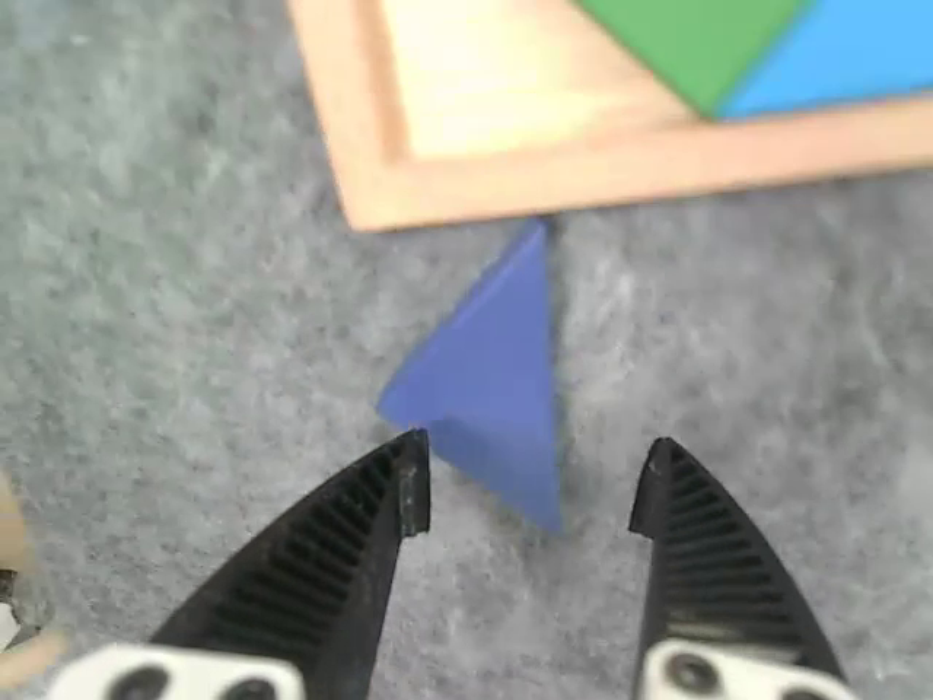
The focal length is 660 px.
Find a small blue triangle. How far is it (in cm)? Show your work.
Pixel: (477, 382)
Endpoints: (388, 383), (551, 375)
Size in the image = √((551 − 388)² + (383 − 375)²) = 163 px
True size ≈ 3.3 cm
Distance = focal length × true size / size in the image = 660 × 3.3 / 163 = 13.4 cm
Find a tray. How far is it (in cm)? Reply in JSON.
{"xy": [477, 108], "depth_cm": 11.3}
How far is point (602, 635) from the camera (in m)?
0.173
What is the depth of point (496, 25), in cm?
10.7
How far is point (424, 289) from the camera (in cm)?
13.0
